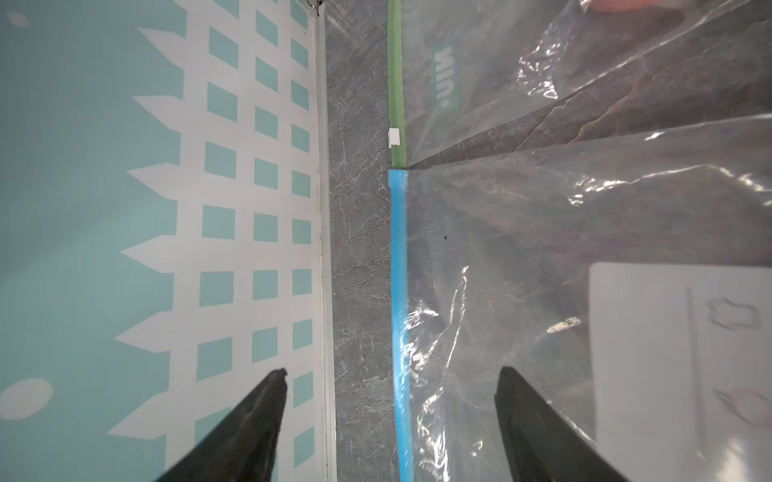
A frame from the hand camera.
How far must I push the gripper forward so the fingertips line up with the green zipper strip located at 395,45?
About 9.6 inches, forward only.

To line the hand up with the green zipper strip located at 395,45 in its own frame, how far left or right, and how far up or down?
It's 0.2 inches to the right and 4.8 inches up in the gripper's frame.

